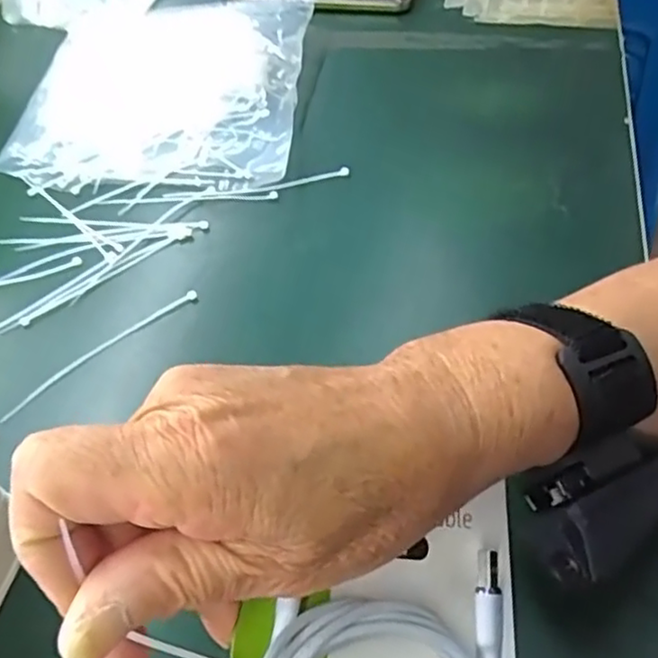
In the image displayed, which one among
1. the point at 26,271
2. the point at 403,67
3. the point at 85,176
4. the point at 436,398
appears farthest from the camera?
the point at 403,67

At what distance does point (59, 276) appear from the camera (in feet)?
1.288

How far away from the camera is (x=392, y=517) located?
0.188 m

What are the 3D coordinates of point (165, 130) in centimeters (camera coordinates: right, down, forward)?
(-11.3, -13.7, 46.0)

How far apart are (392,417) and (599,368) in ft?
0.263

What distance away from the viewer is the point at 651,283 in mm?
267

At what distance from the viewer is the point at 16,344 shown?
14.31 inches

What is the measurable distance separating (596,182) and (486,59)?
15.2 centimetres

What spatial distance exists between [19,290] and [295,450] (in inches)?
11.21

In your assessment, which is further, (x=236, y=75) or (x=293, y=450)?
(x=236, y=75)

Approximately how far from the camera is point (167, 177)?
0.435 m

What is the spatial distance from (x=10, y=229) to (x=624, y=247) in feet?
1.203

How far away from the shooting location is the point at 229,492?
162 millimetres

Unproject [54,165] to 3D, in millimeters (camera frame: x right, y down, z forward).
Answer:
(-187, -112, 452)

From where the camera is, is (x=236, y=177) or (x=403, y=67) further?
(x=403, y=67)

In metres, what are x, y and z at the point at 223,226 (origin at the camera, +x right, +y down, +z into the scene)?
(-0.065, -0.063, 0.410)

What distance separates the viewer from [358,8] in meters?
0.539

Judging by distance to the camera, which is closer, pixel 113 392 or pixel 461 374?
pixel 461 374

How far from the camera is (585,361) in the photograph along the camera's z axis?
8.84 inches

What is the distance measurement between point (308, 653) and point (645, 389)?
0.473 feet

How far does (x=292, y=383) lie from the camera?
192 mm

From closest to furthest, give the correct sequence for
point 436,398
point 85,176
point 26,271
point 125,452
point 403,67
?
point 125,452 < point 436,398 < point 26,271 < point 85,176 < point 403,67

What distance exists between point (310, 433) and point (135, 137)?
13.76 inches
